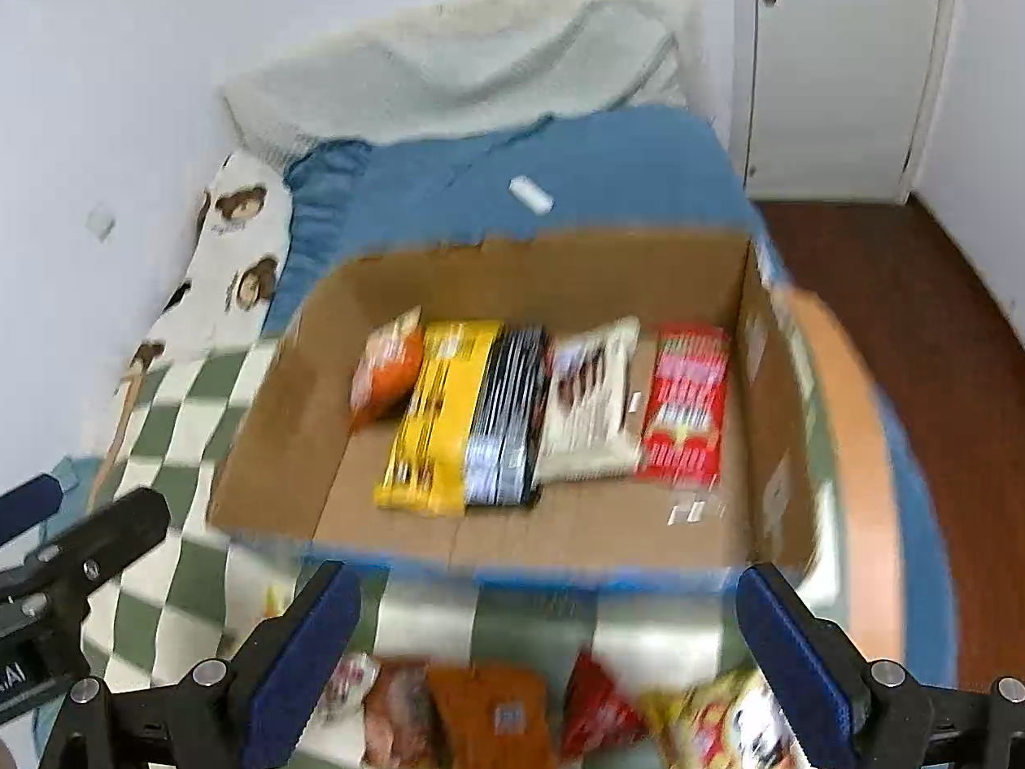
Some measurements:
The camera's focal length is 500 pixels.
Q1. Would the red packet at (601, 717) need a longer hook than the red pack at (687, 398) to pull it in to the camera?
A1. no

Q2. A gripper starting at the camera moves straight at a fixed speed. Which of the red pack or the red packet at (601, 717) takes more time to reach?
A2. the red pack

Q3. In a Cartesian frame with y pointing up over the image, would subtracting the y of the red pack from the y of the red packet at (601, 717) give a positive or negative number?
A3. negative

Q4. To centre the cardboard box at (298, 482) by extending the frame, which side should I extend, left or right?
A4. left

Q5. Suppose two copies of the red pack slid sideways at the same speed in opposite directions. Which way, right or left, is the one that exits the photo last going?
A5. left

